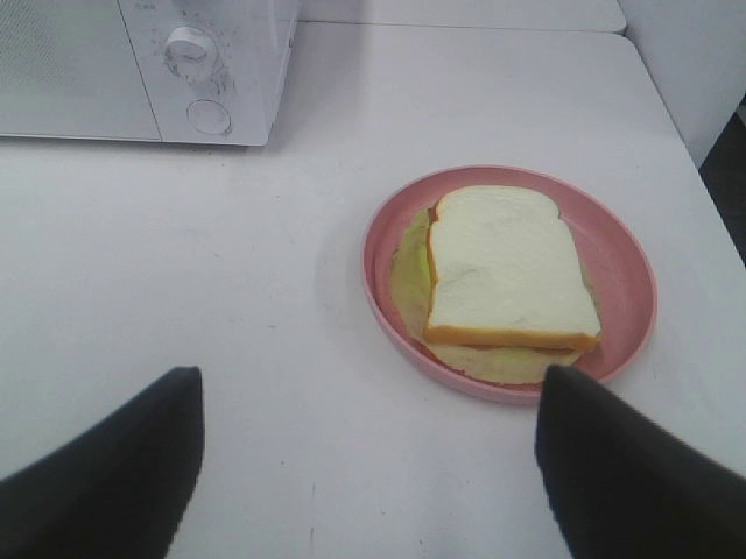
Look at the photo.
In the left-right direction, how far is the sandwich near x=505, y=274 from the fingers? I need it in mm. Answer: 94 mm to the right
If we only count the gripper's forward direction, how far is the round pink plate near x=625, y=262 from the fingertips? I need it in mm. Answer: roughly 309 mm
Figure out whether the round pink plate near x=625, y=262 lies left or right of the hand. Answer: right
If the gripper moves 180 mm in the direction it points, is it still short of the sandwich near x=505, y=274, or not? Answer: yes
